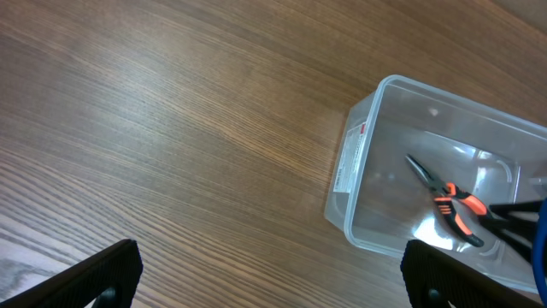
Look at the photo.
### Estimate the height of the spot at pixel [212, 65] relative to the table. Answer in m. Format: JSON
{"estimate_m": 0.000}

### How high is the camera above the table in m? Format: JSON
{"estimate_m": 0.359}

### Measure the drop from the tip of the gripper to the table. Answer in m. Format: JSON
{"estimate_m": 0.263}

